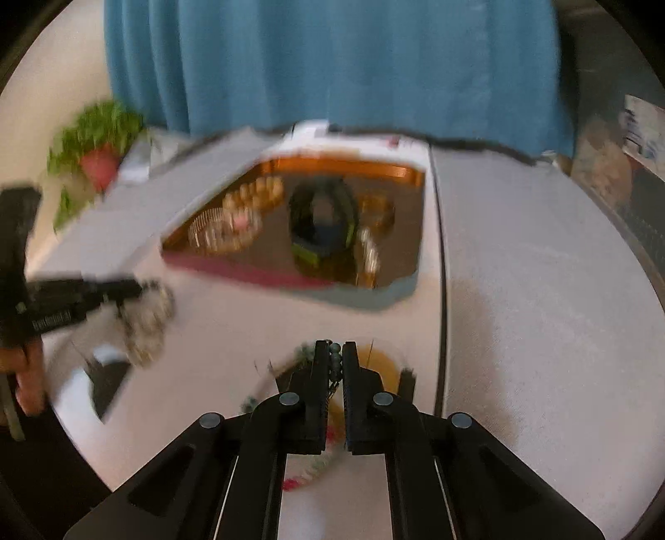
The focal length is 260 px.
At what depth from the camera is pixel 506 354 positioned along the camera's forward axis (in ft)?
0.427

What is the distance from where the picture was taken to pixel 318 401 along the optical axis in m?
0.072

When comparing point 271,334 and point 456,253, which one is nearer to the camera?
point 271,334

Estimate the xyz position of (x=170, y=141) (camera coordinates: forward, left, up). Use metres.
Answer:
(0.496, 0.427, 0.365)

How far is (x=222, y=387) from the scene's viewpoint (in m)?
0.131

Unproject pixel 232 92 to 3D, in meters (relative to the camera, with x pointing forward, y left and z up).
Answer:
(0.500, 0.264, 0.498)

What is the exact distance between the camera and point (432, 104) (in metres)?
0.356

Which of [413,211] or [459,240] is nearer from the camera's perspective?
[459,240]

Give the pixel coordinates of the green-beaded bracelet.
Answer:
(333, 361)

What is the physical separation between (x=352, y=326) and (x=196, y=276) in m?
0.142

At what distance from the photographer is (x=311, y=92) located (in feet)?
1.560

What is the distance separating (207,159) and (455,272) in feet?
1.834

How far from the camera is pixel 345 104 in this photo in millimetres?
421

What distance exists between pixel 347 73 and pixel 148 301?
0.494 m

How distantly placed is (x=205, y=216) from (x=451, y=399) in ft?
0.981

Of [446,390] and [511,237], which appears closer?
[446,390]

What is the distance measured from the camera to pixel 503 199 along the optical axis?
0.892ft

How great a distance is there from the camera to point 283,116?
508mm
